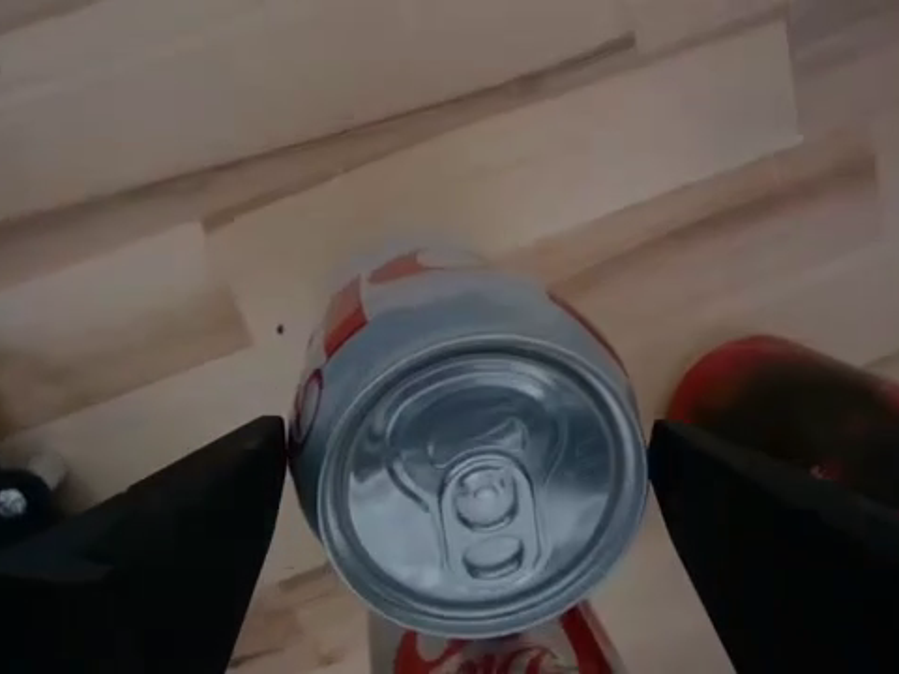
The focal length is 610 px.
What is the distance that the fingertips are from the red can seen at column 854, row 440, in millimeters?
roughly 119 millimeters

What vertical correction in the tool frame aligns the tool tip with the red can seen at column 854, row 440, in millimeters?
down 24 millimeters

